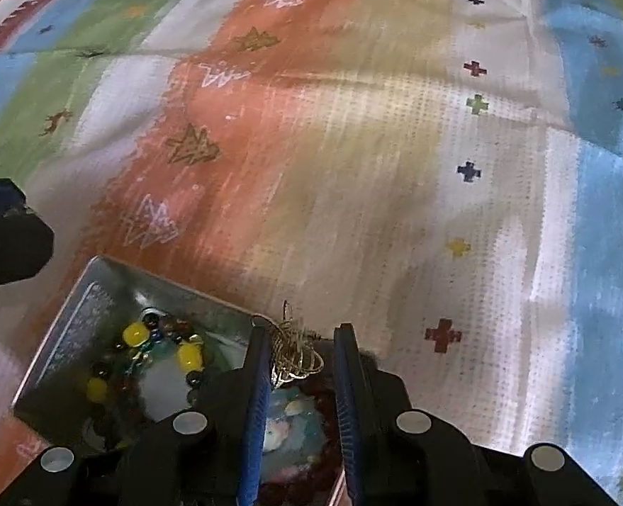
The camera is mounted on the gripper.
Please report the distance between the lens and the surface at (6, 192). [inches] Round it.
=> approx. 4in
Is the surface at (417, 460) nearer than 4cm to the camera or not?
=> no
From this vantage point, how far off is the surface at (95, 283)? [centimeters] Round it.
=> approx. 19cm
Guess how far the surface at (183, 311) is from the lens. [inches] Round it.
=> approx. 8in
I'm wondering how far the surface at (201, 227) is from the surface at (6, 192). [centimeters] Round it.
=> approx. 16cm
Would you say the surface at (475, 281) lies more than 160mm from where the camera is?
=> yes
